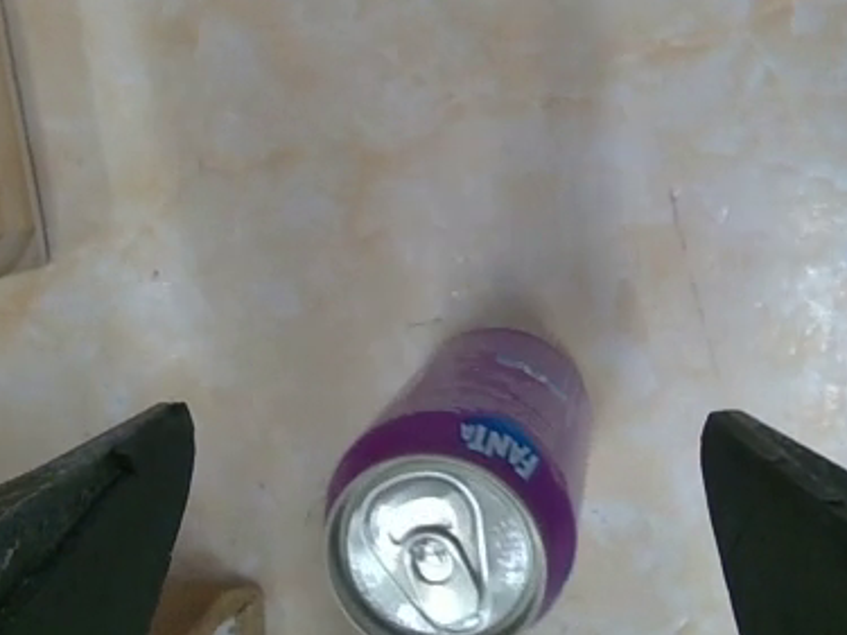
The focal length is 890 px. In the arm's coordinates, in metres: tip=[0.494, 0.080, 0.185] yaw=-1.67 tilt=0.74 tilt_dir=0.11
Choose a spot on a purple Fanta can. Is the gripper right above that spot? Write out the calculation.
Purple Fanta can: at (457, 496)
Spot straight below the gripper: (540, 278)
Error right in the picture ≈ -0.007 m
Error up in the picture ≈ -0.037 m
Picture right, in the arm's axes = (cos(yaw), sin(yaw)) = (cos(-1.67), sin(-1.67)) = (-0.099, -0.995)
Picture up, in the arm's axes = (-sin(yaw), cos(yaw)) = (0.995, -0.099)
Move = error right · picture right + error up · picture up = -0.007 · (-0.099, -0.995) + (-0.037) · (0.995, -0.099) = (-0.036, 0.011) m
New position = tip + move = (0.494, 0.080) + (-0.036, 0.011) = (0.458, 0.091) m
Distance to move = √((-0.036)² + 0.011²) = 0.038 m
Lined up (within 0.02 m)? 0.038 ≥ 0.02, so no
